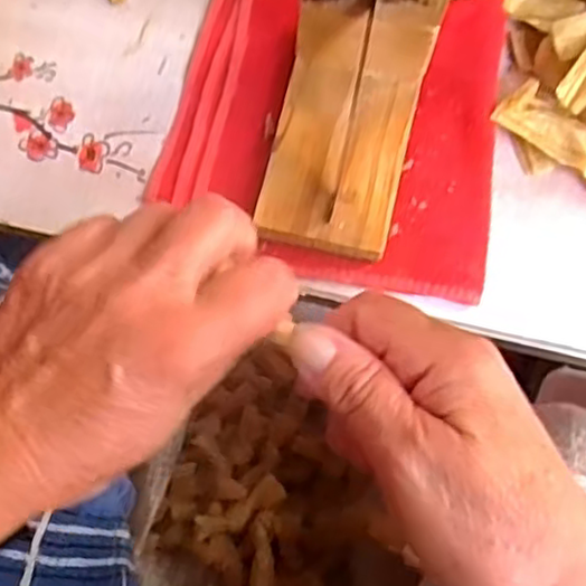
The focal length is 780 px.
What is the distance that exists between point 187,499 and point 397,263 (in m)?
0.309

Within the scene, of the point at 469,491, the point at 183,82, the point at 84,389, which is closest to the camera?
the point at 469,491

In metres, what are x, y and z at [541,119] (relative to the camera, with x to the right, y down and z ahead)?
(0.117, -0.081, 0.371)

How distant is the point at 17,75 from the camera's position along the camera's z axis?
401 mm

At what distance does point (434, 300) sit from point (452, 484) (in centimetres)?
14.9

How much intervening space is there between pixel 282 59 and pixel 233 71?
0.99 inches

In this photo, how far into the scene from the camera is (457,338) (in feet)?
0.792

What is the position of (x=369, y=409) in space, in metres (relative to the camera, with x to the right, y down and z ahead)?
(0.023, 0.036, 0.237)

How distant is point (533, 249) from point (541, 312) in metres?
0.031

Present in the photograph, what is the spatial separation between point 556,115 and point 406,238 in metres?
0.092

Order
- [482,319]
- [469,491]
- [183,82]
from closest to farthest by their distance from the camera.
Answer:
1. [469,491]
2. [482,319]
3. [183,82]

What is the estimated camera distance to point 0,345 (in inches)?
10.17

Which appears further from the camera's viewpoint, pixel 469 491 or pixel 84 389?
pixel 84 389

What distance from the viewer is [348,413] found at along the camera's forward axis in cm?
24.1

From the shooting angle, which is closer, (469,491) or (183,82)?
(469,491)

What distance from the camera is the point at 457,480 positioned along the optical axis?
0.219 meters

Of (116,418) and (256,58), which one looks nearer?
(116,418)

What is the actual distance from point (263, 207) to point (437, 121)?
0.097m

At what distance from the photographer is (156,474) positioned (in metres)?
0.498

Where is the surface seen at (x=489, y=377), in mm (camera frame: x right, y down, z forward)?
(59, 26, 236)

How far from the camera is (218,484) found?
57.0cm

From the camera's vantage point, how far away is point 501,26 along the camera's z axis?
386mm

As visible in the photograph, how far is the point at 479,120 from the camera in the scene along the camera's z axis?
0.374 metres
